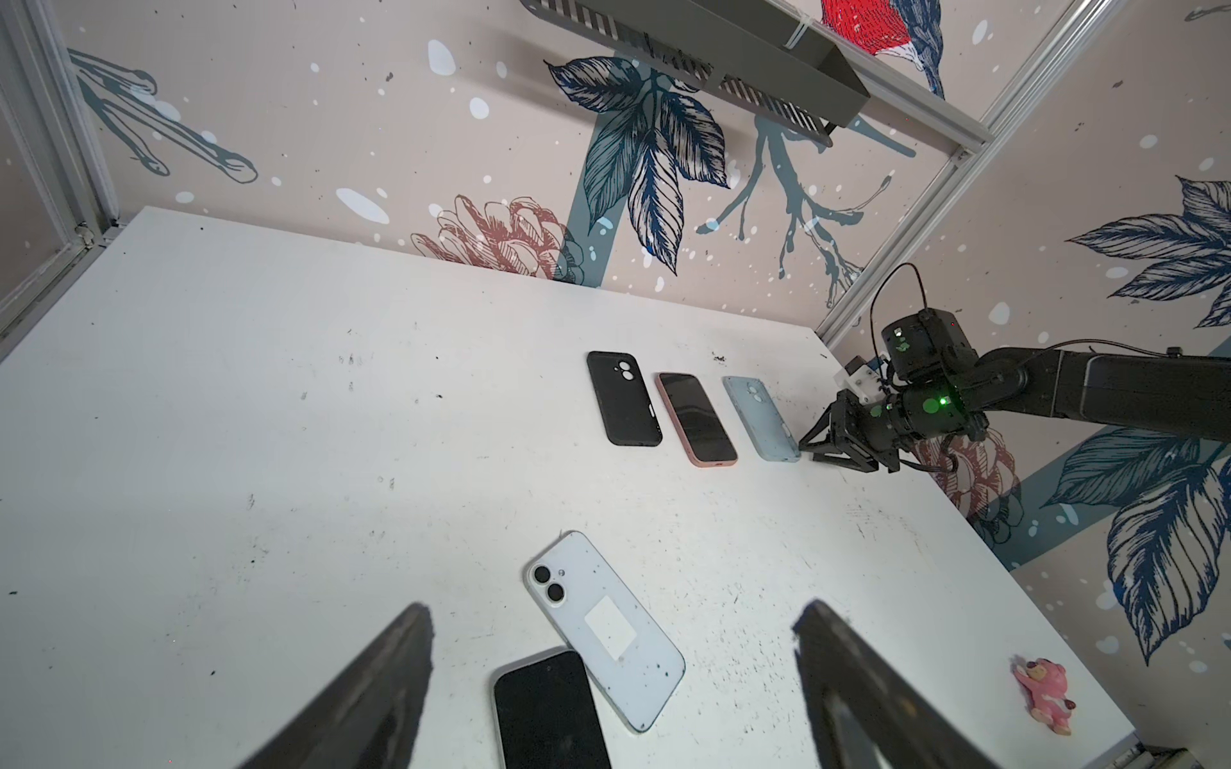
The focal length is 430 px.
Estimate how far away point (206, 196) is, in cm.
52.5
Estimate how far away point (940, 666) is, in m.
0.471
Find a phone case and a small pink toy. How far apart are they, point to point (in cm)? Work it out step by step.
Phone case: pixel (635, 661), depth ≈ 35.8 cm
Small pink toy: pixel (1040, 677), depth ≈ 48.2 cm
Difference across the image ≈ 46.9 cm
Depth difference = 48.2 − 35.8 = 12.4 cm
Straight-line distance = √(difference across the image² + depth difference²) = √(46.9² + 12.4²) = 48.5 cm
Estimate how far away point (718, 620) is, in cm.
41.4
